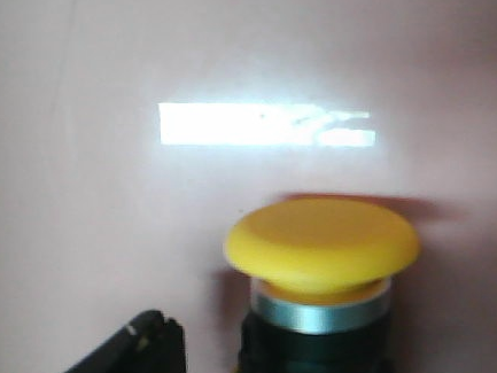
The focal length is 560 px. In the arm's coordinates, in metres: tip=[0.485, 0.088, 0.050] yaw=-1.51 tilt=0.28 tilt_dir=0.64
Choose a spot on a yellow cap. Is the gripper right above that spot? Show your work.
Yellow cap: pixel (324, 247)
Where the gripper would land: (346, 348)
Error right in the image ≈ -0.003 m
Error up in the image ≈ 0.022 m
Image right, in the arm's axes = (cos(yaw), sin(yaw)) = (cos(-1.51), sin(-1.51)) = (0.061, -0.998)
Image up, in the arm's axes = (-sin(yaw), cos(yaw)) = (0.998, 0.061)
Move = error right * image right + error up * image up = -0.003 * (0.061, -0.998) + 0.022 * (0.998, 0.061) = (0.022, 0.004) m
New position = tip + move = (0.485, 0.088) + (0.022, 0.004) = (0.507, 0.092) m
Distance to move = sqrt(0.022^2 + 0.004^2) = 0.022 m
Lined up (within 0.02 m)? 0.022 >= 0.02, so no
